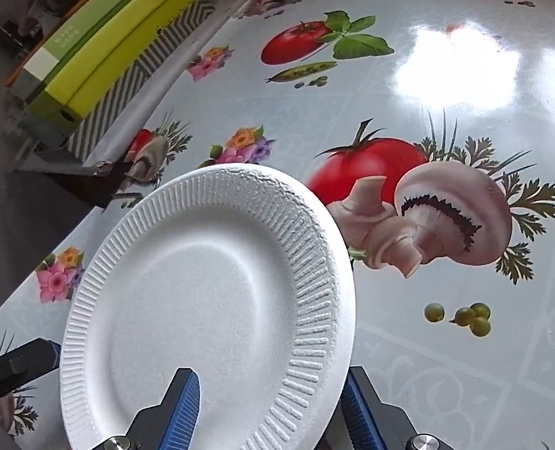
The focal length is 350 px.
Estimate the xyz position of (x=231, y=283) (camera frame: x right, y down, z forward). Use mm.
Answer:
(-19, 25, 147)

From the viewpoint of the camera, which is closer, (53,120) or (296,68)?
(296,68)

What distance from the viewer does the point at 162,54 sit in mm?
450

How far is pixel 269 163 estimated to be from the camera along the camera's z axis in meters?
0.208

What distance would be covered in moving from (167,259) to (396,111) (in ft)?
0.479

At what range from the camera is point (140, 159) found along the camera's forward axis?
303 mm

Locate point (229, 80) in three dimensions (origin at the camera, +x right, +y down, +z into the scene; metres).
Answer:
(-0.041, -0.132, 0.297)

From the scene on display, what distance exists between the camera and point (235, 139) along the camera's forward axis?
0.785 feet

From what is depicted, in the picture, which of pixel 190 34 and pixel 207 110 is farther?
pixel 190 34

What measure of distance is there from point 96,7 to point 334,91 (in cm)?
41.1

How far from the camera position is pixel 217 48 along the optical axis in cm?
35.2

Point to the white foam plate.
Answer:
[211,315]

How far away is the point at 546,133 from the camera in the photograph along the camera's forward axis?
13.1 cm

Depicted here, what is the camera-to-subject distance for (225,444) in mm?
104

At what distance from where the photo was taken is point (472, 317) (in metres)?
0.111

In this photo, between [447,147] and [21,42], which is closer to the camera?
[447,147]

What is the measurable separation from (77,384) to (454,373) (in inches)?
6.88

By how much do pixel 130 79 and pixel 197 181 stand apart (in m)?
0.349
